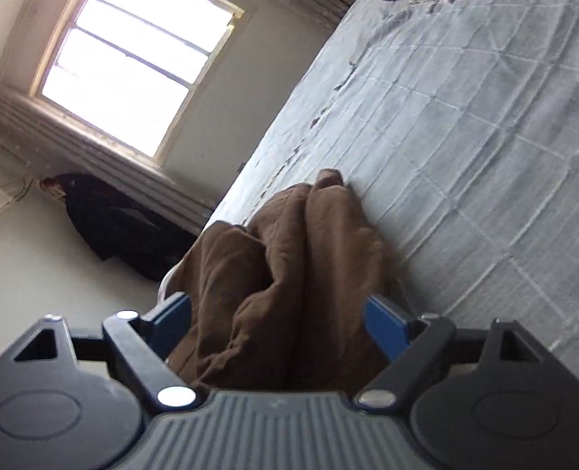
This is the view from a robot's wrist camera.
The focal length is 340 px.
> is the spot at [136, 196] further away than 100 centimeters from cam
Yes
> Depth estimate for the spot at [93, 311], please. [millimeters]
Depth: 1918 millimeters.
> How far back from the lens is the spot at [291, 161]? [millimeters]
732 millimeters, roughly.
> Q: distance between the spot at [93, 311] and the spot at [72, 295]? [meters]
It's about 0.18 meters.
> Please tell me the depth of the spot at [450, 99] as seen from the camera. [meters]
The camera is 0.29 meters from the spot at [450, 99].
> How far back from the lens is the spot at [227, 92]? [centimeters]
It's about 217 centimeters away.
